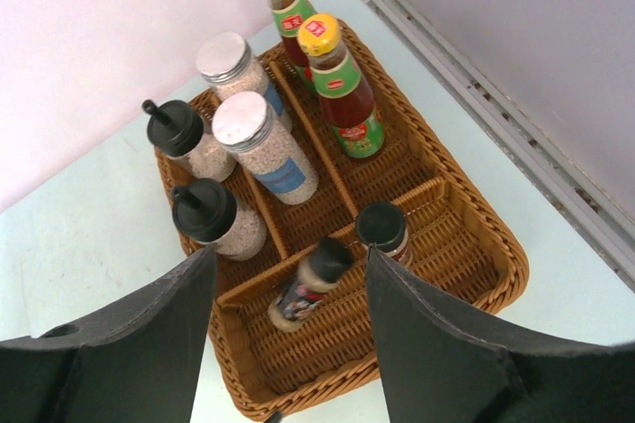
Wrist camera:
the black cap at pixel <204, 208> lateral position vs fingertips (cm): left 8
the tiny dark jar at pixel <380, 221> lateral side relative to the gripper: right
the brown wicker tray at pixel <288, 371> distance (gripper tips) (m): 0.29
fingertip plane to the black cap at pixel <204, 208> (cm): 16
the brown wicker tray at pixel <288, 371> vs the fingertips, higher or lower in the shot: lower
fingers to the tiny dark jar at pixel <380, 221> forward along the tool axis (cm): 11
